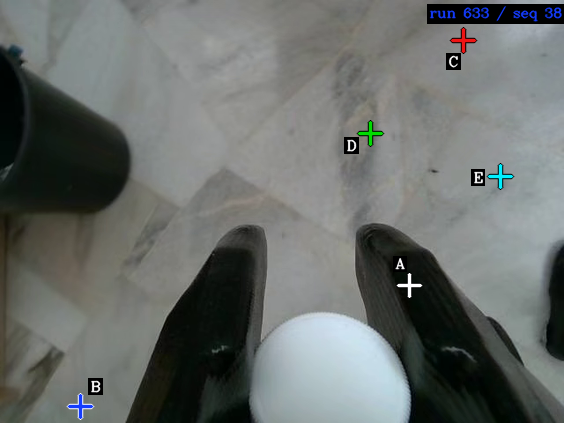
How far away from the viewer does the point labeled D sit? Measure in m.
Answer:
About 0.688 m.
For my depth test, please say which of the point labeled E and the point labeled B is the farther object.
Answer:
The point labeled B sits farther back.
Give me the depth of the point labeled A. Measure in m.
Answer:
Approximately 0.064 m.
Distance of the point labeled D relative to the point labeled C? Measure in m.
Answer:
Around 0.247 m.
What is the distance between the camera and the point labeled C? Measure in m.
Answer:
Estimated at 0.672 m.
